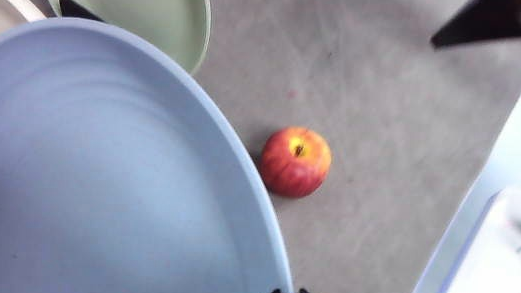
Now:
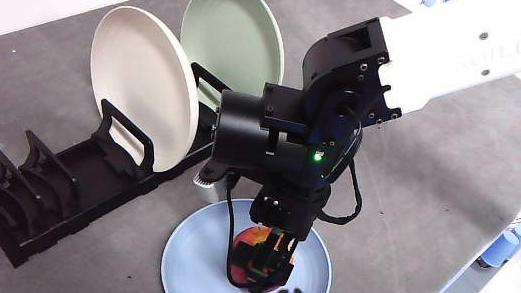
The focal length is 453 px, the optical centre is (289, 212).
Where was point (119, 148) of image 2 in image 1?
out of view
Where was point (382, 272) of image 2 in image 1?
[363, 262]
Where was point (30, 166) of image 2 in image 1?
out of view
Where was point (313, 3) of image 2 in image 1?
out of view
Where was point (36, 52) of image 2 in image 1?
out of view
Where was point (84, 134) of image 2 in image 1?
out of view
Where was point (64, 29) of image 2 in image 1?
out of view
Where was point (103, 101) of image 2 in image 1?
out of view
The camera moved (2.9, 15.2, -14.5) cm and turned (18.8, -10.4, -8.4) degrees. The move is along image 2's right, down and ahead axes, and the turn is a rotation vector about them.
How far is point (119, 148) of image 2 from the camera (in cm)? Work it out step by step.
Match in image 1: out of view, so can't triangulate
Estimated depth ≈ 61.7 cm
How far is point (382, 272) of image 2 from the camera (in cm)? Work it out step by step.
Match in image 1: (363, 262)
Lens distortion: small
With the camera's turn undone = (363, 262) rotated by (-18.8, 10.4, 8.4) degrees = (443, 450)
Disparity in y = 450 - 272 = 178 px
Pixels from centre = 450 - 212 = 238 px
Depth = (focal length · move down - pixels from centre · move ahead) / disparity = (453 · 15.2 - 238 · (-14.5)) / 178 = (6885.6 - (-3451)) / 178 = 10336.6 / 178 = 58.1 cm
